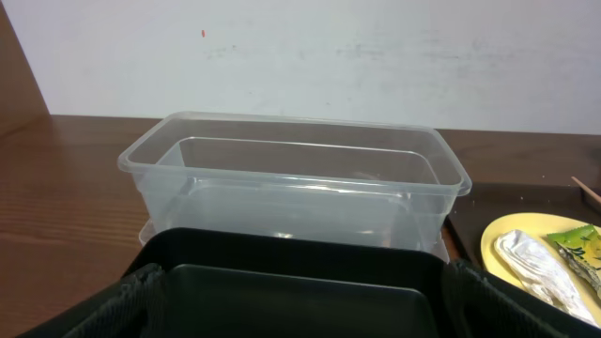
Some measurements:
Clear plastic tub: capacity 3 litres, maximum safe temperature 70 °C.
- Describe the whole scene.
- An empty clear plastic tub stands on a dark brown wooden surface in front of a pale wall, with a black open container nearer the camera. On the right, a yellow plate holds a crumpled white item and something green. Dark gripper parts show at the bottom corners.
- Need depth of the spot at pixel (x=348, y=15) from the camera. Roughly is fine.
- around 20 inches
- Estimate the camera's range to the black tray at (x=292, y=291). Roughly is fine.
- around 11 inches
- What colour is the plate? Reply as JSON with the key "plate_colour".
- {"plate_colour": "yellow"}
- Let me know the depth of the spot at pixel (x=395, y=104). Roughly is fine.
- around 23 inches
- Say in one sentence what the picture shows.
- The picture shows a clear plastic tub behind a black container on a dark wooden surface, with a plate of small items to the right.
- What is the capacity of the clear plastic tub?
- 3 litres
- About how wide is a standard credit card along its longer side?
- A standard credit card is about 8.6 centimetres along its longer side.
